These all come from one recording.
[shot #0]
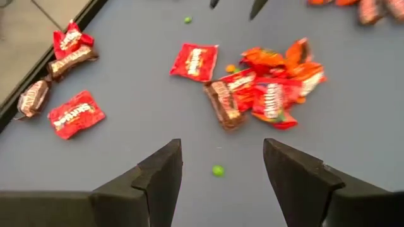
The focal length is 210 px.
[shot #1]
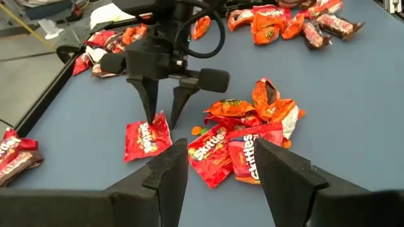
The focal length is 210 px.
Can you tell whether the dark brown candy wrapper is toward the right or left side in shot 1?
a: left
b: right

b

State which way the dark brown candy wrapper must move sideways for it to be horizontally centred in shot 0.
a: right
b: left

a

